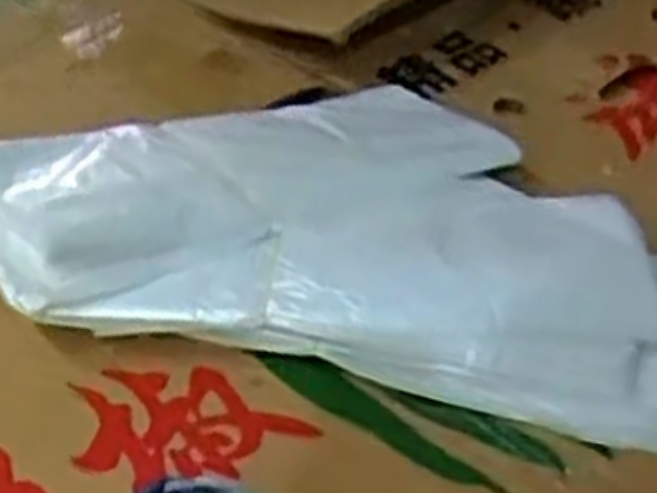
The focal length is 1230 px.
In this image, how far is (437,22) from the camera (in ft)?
2.98

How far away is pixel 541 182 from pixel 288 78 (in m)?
0.20

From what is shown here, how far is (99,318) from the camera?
61.1cm

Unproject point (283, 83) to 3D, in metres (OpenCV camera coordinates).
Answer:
(-0.032, -0.110, 0.858)

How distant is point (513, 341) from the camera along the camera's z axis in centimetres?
62.4

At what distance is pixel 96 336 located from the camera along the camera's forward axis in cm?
62.1

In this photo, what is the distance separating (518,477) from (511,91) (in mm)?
345

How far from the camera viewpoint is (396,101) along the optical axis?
31.47 inches

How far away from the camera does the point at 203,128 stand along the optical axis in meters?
0.72

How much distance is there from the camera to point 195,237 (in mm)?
631

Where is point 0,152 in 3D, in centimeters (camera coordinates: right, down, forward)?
(-17.5, -5.1, 65.0)

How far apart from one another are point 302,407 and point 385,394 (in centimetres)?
4.2

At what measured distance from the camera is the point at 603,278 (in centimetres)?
66.3

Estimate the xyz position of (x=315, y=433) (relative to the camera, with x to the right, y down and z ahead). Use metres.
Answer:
(-0.007, 0.091, 0.600)

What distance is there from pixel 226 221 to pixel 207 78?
21.1 cm

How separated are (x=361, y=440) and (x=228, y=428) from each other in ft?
0.21

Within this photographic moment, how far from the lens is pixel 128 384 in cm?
61.3

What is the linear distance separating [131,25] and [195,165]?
0.16 m
